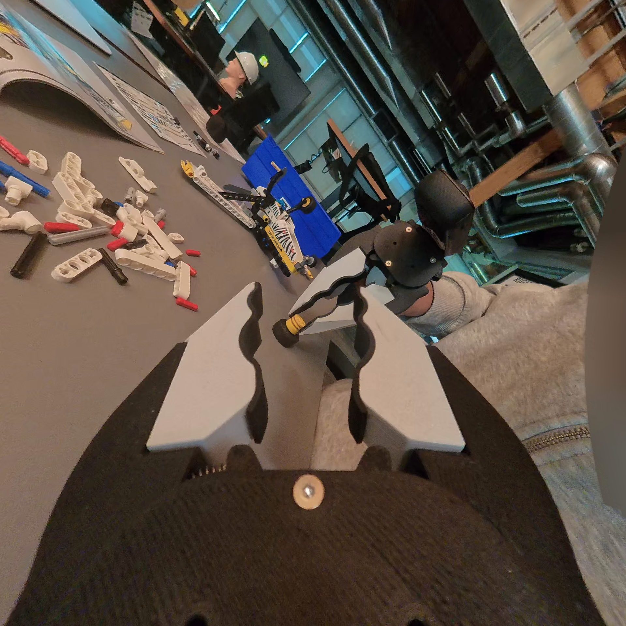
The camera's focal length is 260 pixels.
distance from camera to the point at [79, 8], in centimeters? 39.6
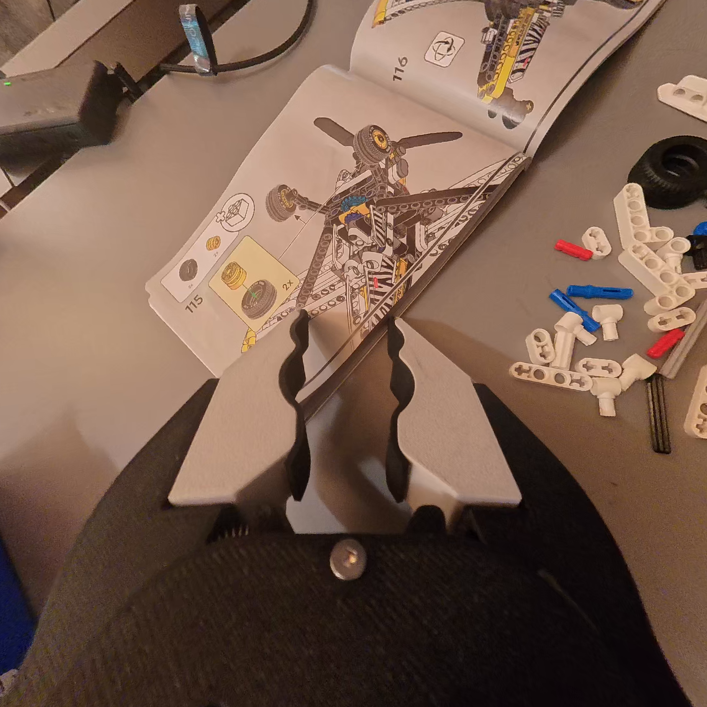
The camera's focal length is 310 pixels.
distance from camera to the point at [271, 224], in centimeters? 16.8
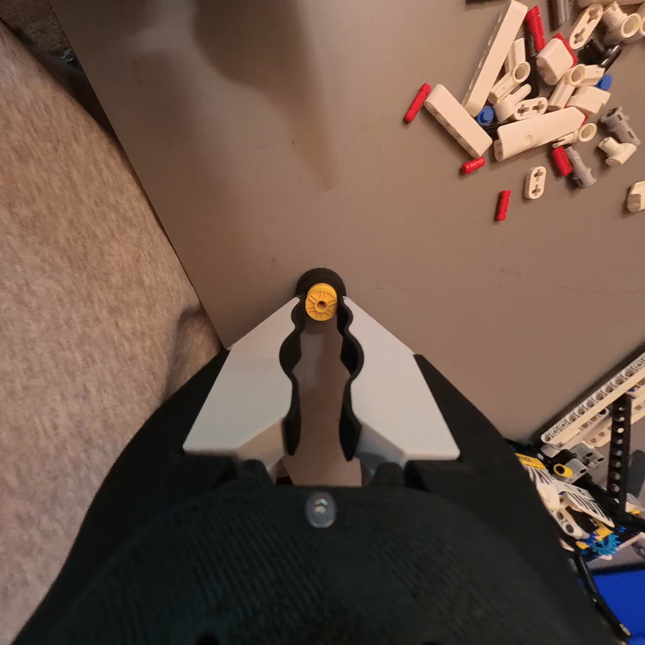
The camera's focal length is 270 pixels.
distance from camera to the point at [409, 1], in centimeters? 11.6
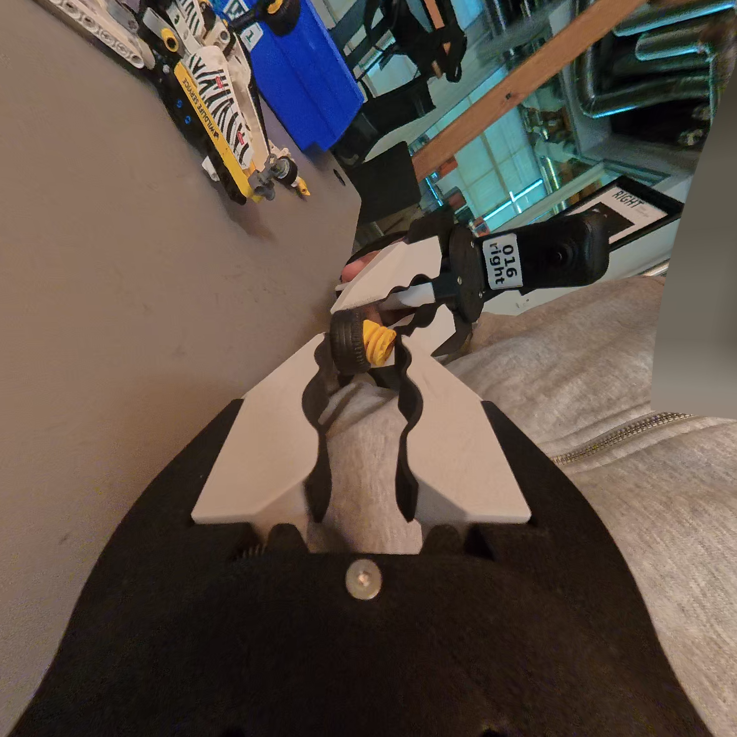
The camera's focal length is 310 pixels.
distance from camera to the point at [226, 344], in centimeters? 16.8
